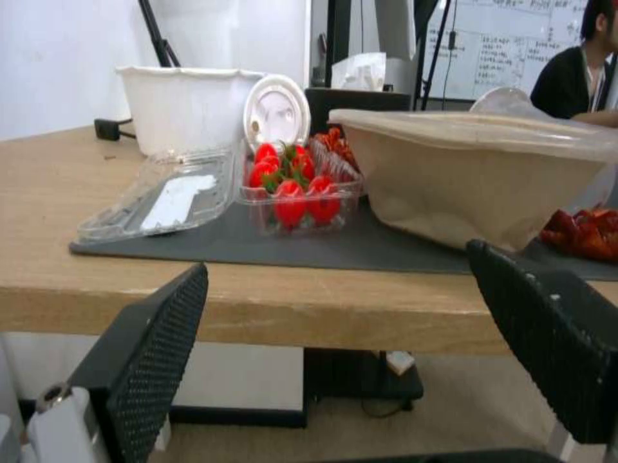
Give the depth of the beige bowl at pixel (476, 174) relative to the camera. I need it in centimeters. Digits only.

18.5

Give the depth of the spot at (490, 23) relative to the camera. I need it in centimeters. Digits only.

229.7

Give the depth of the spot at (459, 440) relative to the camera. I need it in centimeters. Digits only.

103.7

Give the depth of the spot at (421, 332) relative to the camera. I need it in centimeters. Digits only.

17.7

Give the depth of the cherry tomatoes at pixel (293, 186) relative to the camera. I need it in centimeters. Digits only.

24.4

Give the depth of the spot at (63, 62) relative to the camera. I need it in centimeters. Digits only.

74.6

